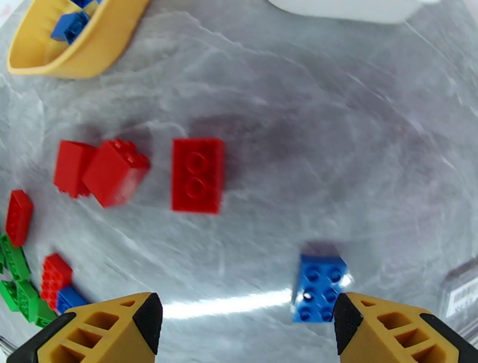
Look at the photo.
**Question:** Is the blue lego @ (70, 24) down or up from the small blue plastic brick @ (321, 274) as it appears in the image?
**Answer:** up

**Question:** Does the yellow tray @ (110, 23) appear to the left or to the right of the small blue plastic brick @ (321, 274) in the frame?
**Answer:** left

**Question:** Horizontally, relative to the small blue plastic brick @ (321, 274), is the blue lego @ (70, 24) left or right in the picture?
**Answer:** left

**Question:** To be placed on the yellow tray @ (110, 23), does the small blue plastic brick @ (321, 274) have to go down or up in the frame?
**Answer:** up

